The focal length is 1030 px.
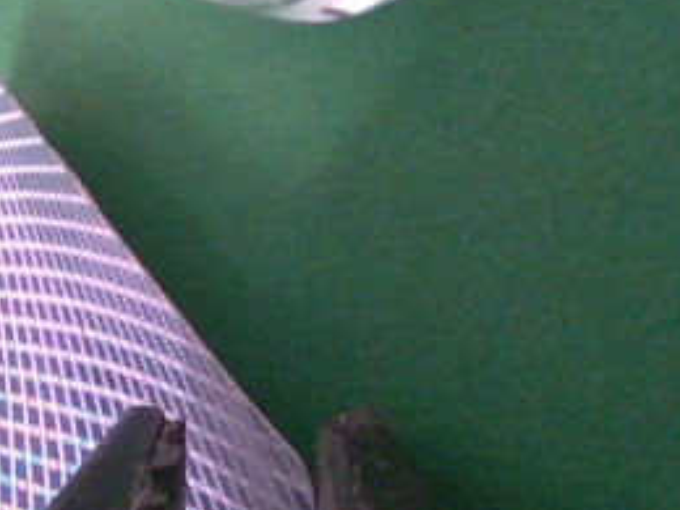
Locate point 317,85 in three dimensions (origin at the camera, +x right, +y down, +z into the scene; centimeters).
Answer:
(-0.2, -1.8, 10.7)

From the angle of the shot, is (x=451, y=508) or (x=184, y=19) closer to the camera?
(x=451, y=508)

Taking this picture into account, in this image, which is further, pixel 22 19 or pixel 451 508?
pixel 22 19

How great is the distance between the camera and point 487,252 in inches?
3.65

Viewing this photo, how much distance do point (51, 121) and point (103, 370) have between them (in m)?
0.039

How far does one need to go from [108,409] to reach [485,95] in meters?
0.059

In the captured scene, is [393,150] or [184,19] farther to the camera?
[184,19]

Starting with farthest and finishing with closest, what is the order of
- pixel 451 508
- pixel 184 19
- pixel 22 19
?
pixel 22 19 > pixel 184 19 > pixel 451 508

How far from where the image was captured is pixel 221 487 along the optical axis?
0.355ft

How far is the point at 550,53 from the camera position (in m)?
0.088

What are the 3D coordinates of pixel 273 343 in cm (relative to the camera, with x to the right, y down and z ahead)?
(-0.7, 0.9, 11.0)

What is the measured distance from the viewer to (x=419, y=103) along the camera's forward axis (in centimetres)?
9.8

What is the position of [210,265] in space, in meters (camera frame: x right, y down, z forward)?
(-0.015, 0.001, 0.118)

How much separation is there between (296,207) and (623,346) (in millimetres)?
38

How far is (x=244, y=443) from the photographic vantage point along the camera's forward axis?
4.27 inches

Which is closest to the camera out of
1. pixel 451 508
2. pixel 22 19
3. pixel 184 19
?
pixel 451 508

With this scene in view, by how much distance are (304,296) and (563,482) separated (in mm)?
33

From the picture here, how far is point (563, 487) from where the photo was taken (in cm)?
8.8

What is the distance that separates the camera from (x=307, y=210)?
10.8cm

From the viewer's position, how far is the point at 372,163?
102 millimetres

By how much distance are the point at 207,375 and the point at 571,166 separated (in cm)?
4.7

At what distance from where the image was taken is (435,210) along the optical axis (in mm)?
96
